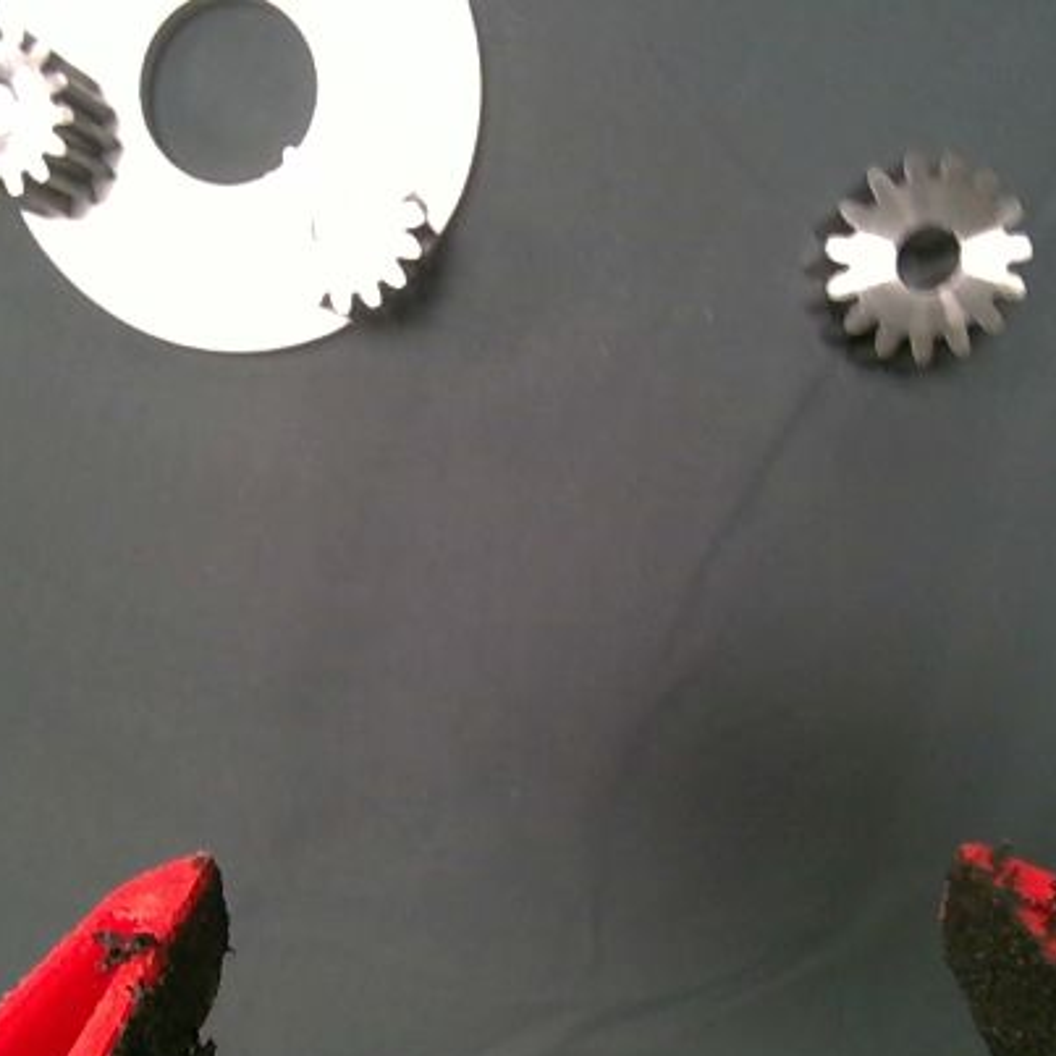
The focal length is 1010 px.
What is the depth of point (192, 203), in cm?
27.6
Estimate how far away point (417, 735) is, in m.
0.303
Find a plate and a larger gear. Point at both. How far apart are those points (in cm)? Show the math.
Plate: pixel (258, 263), depth: about 27.8 cm
Larger gear: pixel (923, 258), depth: about 25.9 cm
Gap across the image: about 17.7 cm
Depth gap = 27.8 - 25.9 = 1.9 cm
Total distance = sqrt(gap across the image^2 + depth gap^2) = sqrt(17.7^2 + 1.9^2) = 17.8 cm
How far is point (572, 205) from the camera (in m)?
0.278
